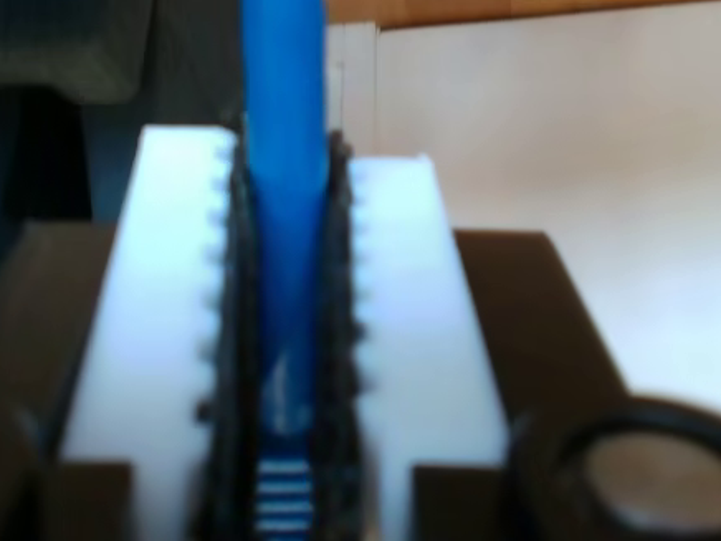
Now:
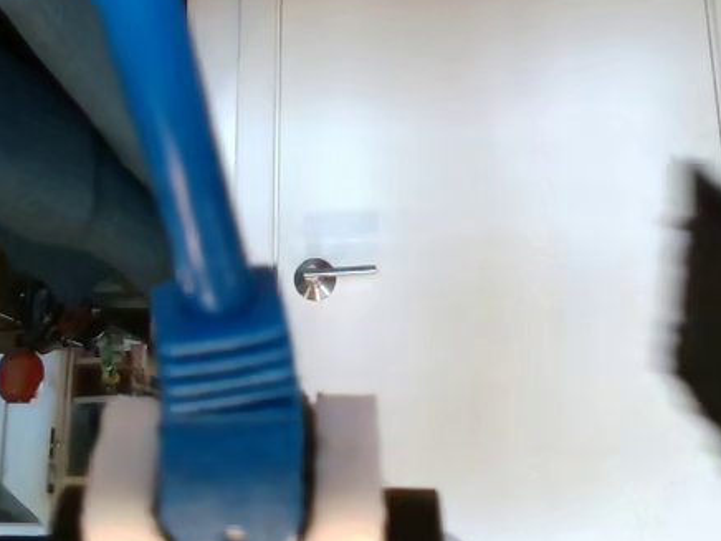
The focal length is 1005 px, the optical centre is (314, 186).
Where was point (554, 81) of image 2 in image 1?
[661, 302]
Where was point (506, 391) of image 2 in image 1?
out of view
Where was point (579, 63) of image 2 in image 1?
[686, 283]
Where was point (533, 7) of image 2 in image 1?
[634, 226]
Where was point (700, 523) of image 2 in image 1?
out of view
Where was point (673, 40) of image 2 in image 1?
out of view
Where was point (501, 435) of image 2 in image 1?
out of view
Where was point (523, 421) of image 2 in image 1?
out of view
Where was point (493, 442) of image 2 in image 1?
out of view
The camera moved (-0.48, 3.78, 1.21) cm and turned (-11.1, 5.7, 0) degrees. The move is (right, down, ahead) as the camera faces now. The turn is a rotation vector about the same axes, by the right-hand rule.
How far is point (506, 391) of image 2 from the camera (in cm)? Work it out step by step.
In image 1: out of view, so can't triangulate
Depth by eye ≈ 151.1 cm
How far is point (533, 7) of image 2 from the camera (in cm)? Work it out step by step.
In image 1: (634, 226)
Lens distortion: small
With the camera's turn undone = (634, 226) rotated by (11.1, -5.7, 0) degrees = (530, 31)
Shift in y = 31 - 7 = 24 px
Pixels from centre = 31 - 186 = -155 px
Depth = (focal length * move down - pixels from centre * move ahead) / shift = (1005 * 3.78 - (-155) * 1.21) / 24 = (3798.9 - (-187.55)) / 24 = 3986.45 / 24 = 166.1 cm
